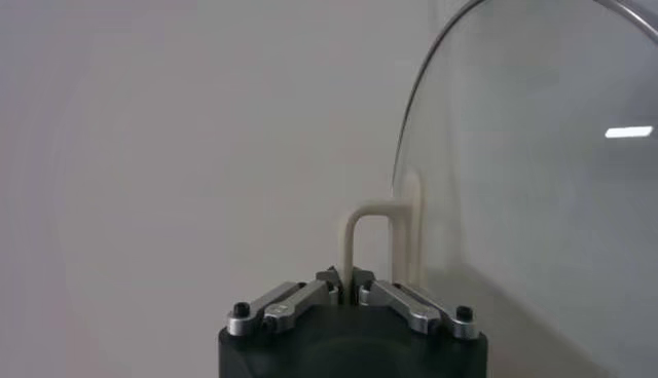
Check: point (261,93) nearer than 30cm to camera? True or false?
False.
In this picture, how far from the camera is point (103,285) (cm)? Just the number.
62.9
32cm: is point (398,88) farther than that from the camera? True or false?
True.
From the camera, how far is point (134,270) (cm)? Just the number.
62.2
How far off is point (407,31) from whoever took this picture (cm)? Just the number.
55.9
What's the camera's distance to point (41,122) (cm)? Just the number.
59.1
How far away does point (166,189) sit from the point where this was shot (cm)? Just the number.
60.3
